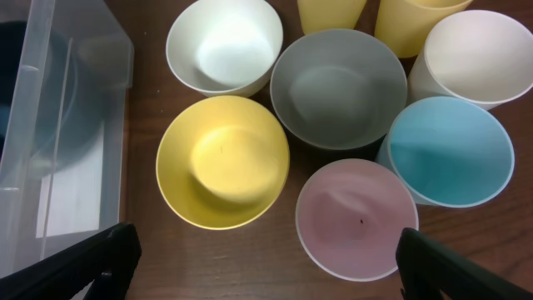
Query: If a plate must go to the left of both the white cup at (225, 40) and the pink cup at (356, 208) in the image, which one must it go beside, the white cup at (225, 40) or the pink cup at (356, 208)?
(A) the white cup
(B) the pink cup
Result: (A) the white cup
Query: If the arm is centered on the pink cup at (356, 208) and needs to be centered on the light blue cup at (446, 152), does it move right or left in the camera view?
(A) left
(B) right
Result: (B) right
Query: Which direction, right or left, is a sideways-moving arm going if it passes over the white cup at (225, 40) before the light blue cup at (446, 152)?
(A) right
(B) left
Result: (A) right
